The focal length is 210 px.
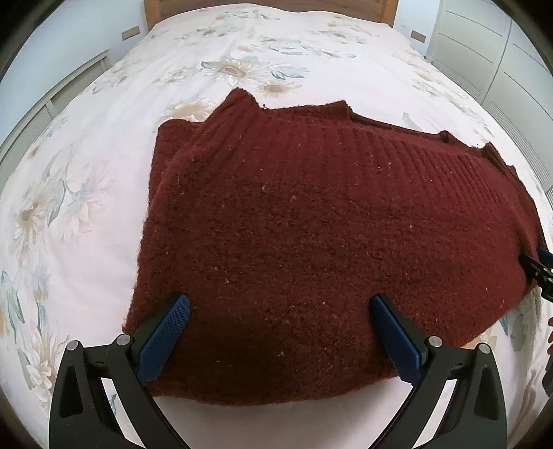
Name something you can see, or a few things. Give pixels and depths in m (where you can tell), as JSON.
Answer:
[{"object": "bed", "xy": [86, 207]}, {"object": "dark red knitted sweater", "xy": [311, 225], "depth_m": 0.116}]

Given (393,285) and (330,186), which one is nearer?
(393,285)

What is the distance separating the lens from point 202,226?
0.111 m

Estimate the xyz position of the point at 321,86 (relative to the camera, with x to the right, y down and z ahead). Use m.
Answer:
(0.064, -0.213, 0.252)

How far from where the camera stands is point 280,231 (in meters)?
0.113

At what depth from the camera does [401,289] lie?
102 millimetres

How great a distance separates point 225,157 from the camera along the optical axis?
13.3 cm

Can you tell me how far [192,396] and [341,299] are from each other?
9.1cm

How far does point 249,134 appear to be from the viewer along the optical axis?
149mm

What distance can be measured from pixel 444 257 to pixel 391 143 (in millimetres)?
109

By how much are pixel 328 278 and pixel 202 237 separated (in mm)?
69

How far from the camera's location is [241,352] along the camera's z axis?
0.285 feet

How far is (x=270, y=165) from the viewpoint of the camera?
0.435ft

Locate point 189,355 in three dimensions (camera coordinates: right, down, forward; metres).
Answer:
(-0.042, 0.058, 0.084)

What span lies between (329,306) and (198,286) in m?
0.064

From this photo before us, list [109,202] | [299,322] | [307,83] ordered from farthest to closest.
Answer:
[307,83] > [109,202] > [299,322]

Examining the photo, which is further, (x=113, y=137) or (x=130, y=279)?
(x=113, y=137)

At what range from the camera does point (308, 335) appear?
0.089 meters
